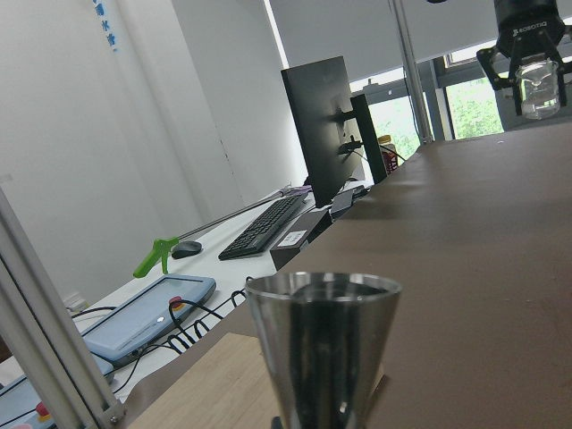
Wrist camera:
**Work out how far the surface at (243, 307) is from the camera's viewpoint.
[A] 26.8in
[B] 41.6in**
A

**The surface at (273, 296) is how far from the camera?
[A] 2.0in
[B] 4.2in**
B

**How big is the depth gap between the surface at (215, 151) and the surface at (492, 76)?
[A] 303.8in
[B] 70.3in
[C] 146.2in**
B

**how far away is the surface at (164, 48) from the camera in this shot
[A] 91.0in
[B] 49.0in
[C] 26.4in**
A

**How much more distant from the viewpoint is the surface at (176, 185) than the surface at (466, 151)?
[A] 58.3in
[B] 26.9in**
A

**What distance is there between the surface at (273, 296) and the surface at (164, 48)?
[A] 69.8in
[B] 98.3in
[C] 35.3in
[D] 49.6in**
B

